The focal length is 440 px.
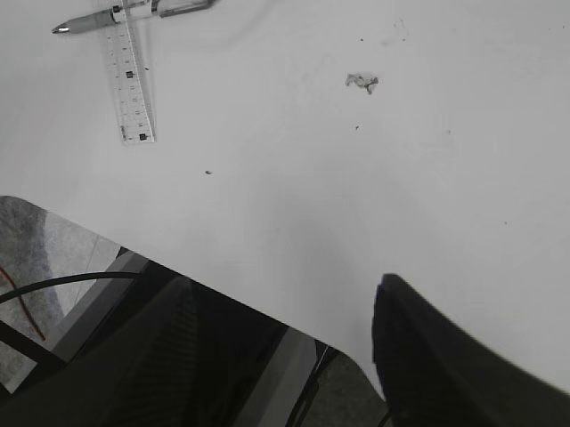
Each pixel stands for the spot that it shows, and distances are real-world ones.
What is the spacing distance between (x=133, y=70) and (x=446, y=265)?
0.956 feet

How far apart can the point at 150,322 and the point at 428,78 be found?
296 mm

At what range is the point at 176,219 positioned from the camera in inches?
14.34

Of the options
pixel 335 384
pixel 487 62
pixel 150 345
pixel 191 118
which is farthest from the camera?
pixel 335 384

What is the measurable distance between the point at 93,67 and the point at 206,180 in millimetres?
131

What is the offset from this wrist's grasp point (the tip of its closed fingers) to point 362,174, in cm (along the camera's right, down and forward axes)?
(6.1, -4.2, 22.0)

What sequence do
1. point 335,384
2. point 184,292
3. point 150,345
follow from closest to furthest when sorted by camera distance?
1. point 150,345
2. point 184,292
3. point 335,384

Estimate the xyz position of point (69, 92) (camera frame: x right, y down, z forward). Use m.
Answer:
(-0.180, -0.086, 0.367)

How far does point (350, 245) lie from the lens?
346 millimetres

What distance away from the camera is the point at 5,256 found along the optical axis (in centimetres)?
121.4

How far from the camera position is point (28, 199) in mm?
380

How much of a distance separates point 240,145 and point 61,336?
1.868 ft

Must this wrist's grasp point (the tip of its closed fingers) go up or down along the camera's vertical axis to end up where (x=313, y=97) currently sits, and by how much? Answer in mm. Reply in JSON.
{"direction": "up", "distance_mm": 103}

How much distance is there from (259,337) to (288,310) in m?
0.442

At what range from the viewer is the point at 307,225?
0.350 m

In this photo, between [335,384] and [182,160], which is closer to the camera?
[182,160]

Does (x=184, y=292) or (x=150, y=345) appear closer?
(x=150, y=345)

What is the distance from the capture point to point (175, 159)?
360 millimetres

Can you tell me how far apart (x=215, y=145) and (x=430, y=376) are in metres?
0.297

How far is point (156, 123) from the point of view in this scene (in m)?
0.359

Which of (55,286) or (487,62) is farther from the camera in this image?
(55,286)

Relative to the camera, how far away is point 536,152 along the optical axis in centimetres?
32.3

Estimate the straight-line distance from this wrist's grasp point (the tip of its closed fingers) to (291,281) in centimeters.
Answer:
23.8

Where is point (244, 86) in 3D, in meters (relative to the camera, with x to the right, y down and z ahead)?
(-0.033, -0.087, 0.347)

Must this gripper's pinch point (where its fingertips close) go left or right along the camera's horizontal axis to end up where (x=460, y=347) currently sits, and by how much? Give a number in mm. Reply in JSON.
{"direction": "right", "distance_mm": 33}

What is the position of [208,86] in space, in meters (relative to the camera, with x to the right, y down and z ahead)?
(-0.062, -0.088, 0.351)

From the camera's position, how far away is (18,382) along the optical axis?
558mm
